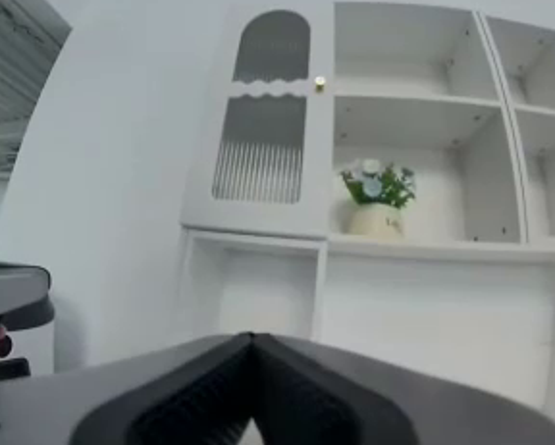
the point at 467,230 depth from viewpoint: 71 centimetres
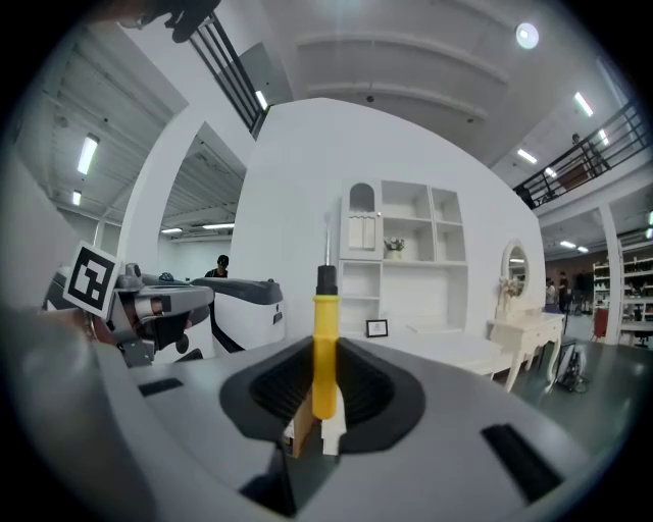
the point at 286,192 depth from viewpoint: 143 centimetres
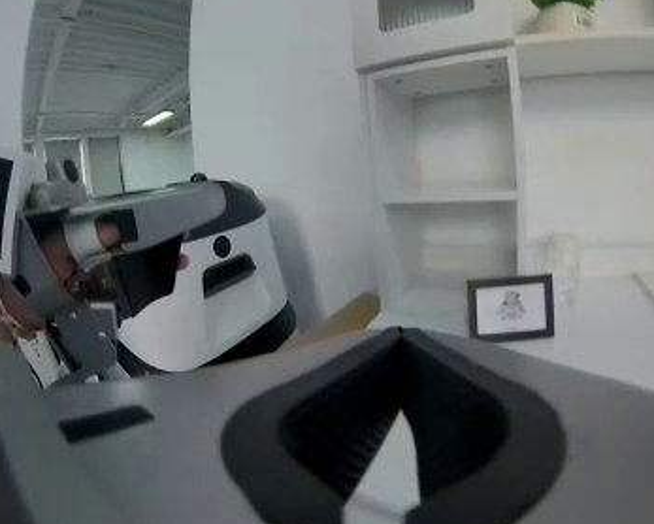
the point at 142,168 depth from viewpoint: 532 centimetres
